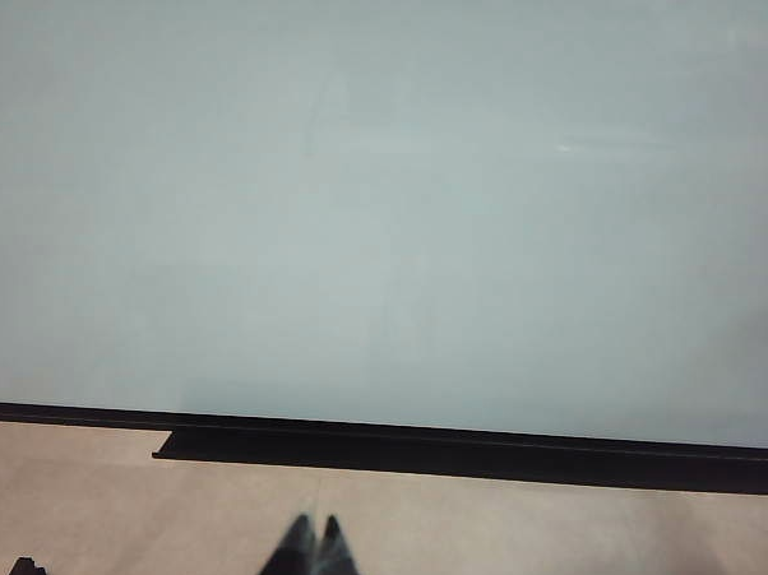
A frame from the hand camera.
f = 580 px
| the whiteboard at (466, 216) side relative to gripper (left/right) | right |
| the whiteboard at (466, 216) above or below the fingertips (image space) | above |
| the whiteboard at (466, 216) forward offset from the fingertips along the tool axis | 36 centimeters |
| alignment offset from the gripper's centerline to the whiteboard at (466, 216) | right 8 centimeters / down 8 centimeters |
